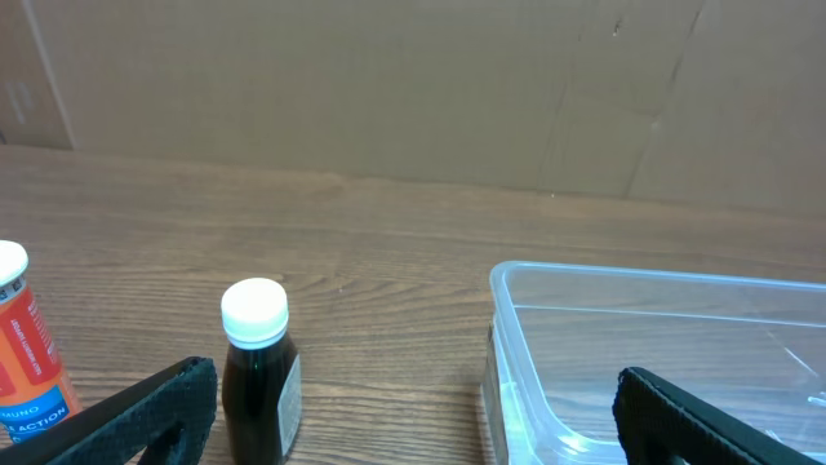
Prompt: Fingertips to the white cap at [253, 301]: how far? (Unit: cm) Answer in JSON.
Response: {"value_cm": 13.0}

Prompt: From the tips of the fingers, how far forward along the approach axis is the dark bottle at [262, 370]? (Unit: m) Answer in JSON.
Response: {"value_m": 0.079}

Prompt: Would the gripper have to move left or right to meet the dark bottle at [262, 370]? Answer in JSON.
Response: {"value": "left"}

